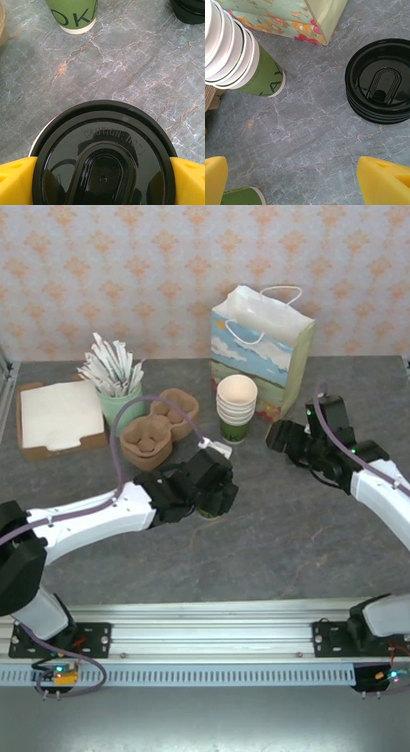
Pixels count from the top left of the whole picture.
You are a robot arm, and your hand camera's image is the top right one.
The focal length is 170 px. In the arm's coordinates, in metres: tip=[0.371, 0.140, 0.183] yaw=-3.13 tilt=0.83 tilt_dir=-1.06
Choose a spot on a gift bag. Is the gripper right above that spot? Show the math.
Gift bag: at (293, 17)
Where the gripper would land: (345, 151)
Offset right in the image ≈ -0.043 m
Offset up in the image ≈ 0.185 m
Image right, in the arm's axes = (cos(yaw), sin(yaw)) = (cos(-3.13), sin(-3.13)) = (-1.000, -0.012)
Image up, in the arm's axes = (-sin(yaw), cos(yaw)) = (0.012, -1.000)
Move = offset right × image right + offset up × image up = -0.043 × (-1.000, -0.012) + 0.185 × (0.012, -1.000) = (0.045, -0.184) m
Target = tip + move = (0.371, 0.140) + (0.045, -0.184) = (0.416, -0.044) m
Distance to move = √(0.045² + (-0.184)²) = 0.189 m
Lined up (within 0.02 m)? 0.189 ≥ 0.02, so no
